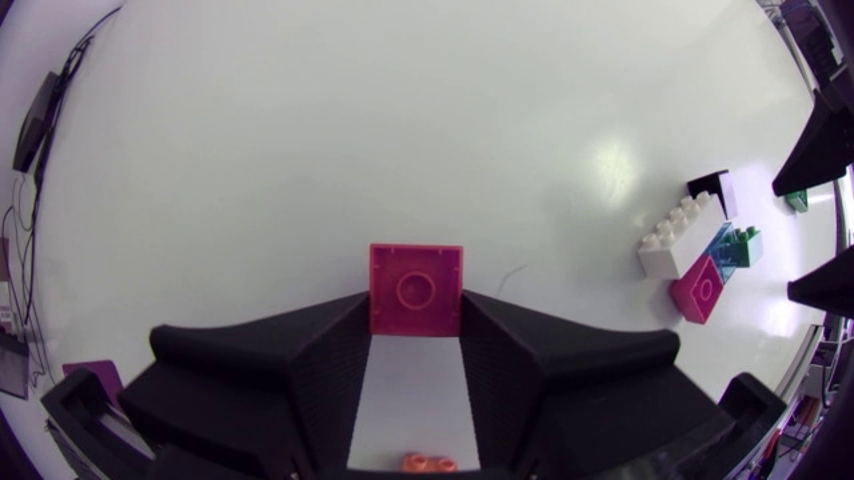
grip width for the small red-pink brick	3 cm
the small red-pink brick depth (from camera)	10 cm
